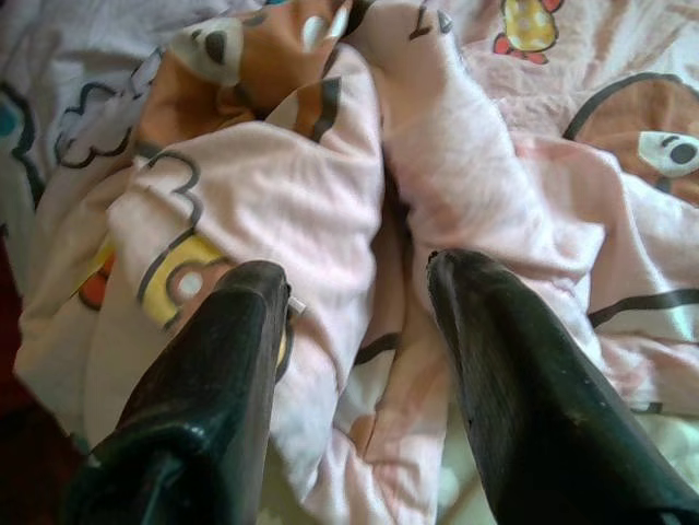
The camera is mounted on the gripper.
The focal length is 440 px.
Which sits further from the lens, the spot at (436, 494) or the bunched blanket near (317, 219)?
the spot at (436, 494)
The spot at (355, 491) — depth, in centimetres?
24 cm
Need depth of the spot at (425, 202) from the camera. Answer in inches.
9 in
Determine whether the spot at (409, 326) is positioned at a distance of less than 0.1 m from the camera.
no
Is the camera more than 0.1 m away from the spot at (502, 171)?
yes
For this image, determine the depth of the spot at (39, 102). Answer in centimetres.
32 cm
